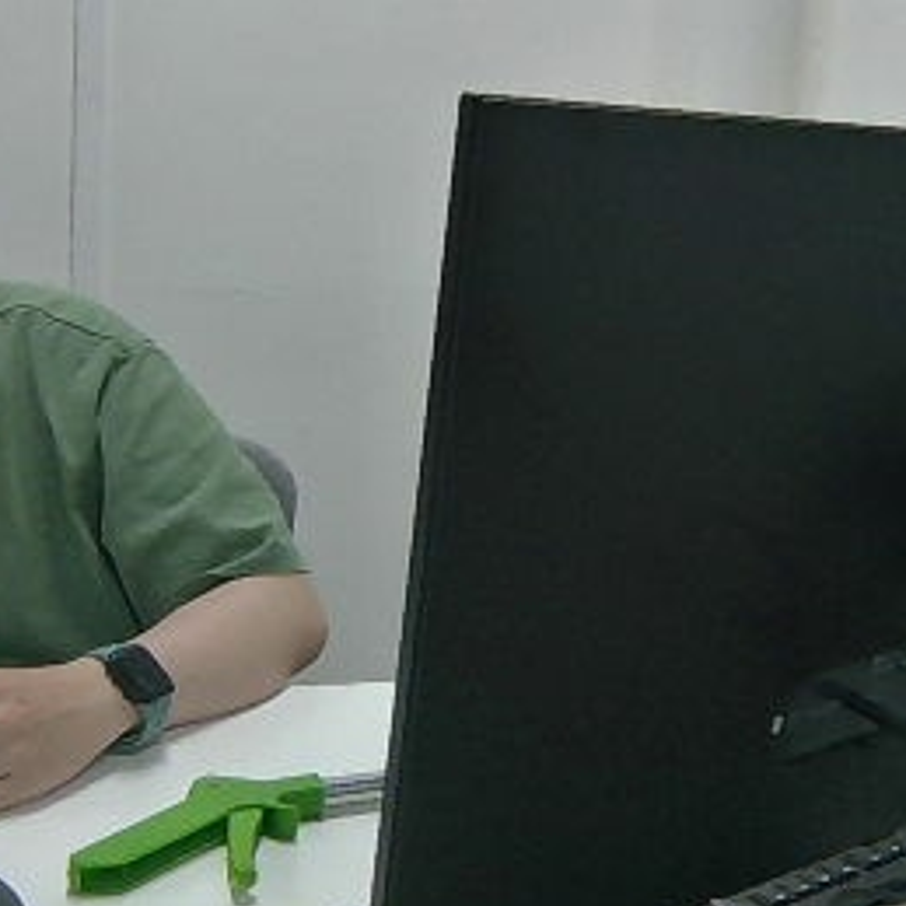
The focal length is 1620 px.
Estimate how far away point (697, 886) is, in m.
0.652
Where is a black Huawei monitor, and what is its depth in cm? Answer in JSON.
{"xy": [739, 351], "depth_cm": 59.3}
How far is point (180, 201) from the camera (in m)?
2.277
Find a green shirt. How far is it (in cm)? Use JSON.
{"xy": [33, 491], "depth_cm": 121.3}
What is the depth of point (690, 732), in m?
0.626
